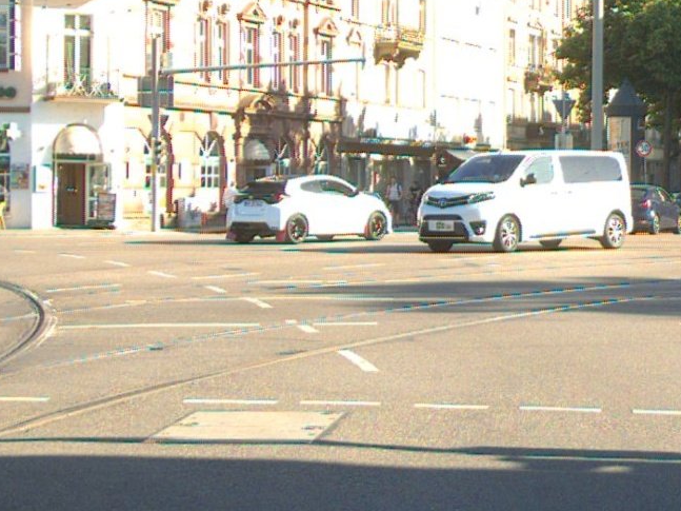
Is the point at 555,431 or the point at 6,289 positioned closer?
the point at 555,431

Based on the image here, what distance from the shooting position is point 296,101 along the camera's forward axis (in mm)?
73541

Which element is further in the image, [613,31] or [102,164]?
[613,31]

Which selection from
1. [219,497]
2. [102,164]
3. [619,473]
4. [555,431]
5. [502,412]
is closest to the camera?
[219,497]

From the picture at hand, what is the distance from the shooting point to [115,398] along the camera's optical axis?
11.1m

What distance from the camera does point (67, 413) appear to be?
34.7ft

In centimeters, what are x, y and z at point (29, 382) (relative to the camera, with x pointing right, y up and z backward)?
(-207, -81, -1207)

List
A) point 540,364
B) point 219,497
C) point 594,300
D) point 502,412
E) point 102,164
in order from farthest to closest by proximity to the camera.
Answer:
1. point 102,164
2. point 594,300
3. point 540,364
4. point 502,412
5. point 219,497

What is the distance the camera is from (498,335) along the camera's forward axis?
15.3 meters

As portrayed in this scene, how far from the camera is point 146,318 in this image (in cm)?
1747

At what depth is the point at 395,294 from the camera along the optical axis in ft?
67.0

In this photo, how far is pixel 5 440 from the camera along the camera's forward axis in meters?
9.61

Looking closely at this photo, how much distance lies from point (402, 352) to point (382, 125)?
6527cm

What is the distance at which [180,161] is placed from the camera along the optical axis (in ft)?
211

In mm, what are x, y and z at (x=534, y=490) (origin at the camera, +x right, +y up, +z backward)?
(913, -1060, -8057)

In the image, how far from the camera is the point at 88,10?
59852 mm

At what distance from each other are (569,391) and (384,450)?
2.80 metres

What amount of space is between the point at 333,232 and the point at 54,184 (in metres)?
23.4

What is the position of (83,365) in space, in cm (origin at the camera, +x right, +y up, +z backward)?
(-188, -77, -1319)

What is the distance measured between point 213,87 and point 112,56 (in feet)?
23.8

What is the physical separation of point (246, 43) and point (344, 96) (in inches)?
347

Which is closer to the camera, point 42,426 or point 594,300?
point 42,426

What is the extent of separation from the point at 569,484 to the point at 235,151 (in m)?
60.9
